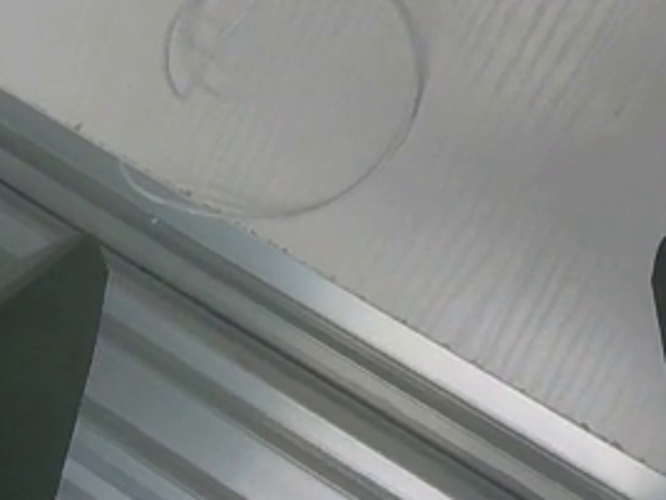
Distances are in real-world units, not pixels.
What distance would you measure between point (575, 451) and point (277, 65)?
147 millimetres

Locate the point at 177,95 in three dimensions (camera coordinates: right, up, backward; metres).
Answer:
(-0.049, 0.050, -0.309)

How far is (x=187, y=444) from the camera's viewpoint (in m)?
0.331

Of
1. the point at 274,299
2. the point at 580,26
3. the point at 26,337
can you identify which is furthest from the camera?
the point at 274,299

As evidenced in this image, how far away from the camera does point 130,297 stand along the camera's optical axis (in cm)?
32.9

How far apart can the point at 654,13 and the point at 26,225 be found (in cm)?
21.6

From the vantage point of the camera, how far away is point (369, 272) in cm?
30.2

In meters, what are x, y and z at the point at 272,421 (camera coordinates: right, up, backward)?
(-0.019, -0.054, -0.321)

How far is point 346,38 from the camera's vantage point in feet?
0.948

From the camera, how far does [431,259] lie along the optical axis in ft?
0.967

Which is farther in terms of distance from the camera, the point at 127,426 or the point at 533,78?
the point at 127,426

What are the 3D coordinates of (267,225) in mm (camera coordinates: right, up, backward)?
(-21, 8, -309)

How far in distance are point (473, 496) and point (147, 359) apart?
115 mm

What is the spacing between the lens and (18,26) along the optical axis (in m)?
0.322

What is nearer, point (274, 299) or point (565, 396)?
point (565, 396)

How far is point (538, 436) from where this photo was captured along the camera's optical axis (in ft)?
0.969

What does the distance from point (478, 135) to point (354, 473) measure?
0.115 meters

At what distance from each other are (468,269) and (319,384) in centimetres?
6.2

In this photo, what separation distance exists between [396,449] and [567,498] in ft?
0.177

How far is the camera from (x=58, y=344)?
13.2cm

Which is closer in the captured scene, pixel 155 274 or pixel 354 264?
pixel 354 264

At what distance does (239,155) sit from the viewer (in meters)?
0.307

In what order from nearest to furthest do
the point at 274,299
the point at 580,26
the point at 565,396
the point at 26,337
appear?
the point at 26,337 → the point at 580,26 → the point at 565,396 → the point at 274,299
